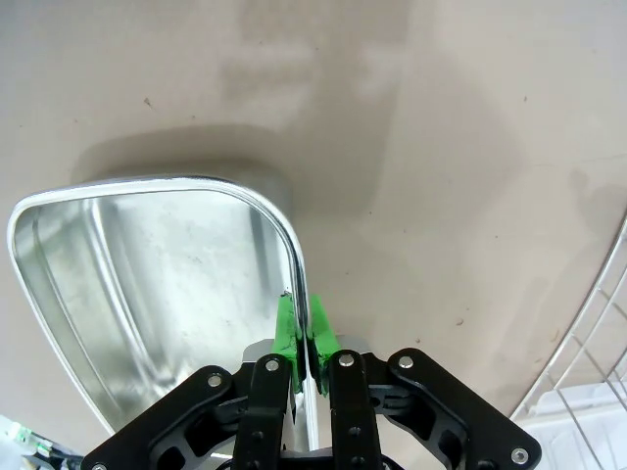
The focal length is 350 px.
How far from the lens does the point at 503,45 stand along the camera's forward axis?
0.395 ft

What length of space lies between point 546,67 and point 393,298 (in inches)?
5.43

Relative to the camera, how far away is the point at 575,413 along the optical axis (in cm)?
19.3

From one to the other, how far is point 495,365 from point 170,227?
212 millimetres

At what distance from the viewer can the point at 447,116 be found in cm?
13.7

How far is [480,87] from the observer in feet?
0.427

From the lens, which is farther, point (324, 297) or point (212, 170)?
point (324, 297)

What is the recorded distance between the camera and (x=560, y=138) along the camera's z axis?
136mm

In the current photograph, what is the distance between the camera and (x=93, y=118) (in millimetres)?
140

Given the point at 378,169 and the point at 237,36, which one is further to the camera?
the point at 378,169

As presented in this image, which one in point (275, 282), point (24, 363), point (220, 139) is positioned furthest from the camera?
point (24, 363)

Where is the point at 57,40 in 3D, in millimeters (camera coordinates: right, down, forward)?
(-126, -99, 121)

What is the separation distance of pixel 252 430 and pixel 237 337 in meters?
0.119

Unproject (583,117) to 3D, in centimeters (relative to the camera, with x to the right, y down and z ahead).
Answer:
(13.1, -6.1, 13.0)

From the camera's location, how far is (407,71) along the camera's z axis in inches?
5.11

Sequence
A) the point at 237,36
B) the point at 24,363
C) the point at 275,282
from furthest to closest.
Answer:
the point at 24,363 → the point at 275,282 → the point at 237,36

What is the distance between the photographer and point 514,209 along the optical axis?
6.09 inches

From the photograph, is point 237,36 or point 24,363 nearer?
point 237,36

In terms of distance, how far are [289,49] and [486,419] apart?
143 millimetres

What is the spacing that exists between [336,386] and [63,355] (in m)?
0.165

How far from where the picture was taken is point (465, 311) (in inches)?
7.23

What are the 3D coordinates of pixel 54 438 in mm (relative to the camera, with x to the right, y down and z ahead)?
(-323, 244, 308)
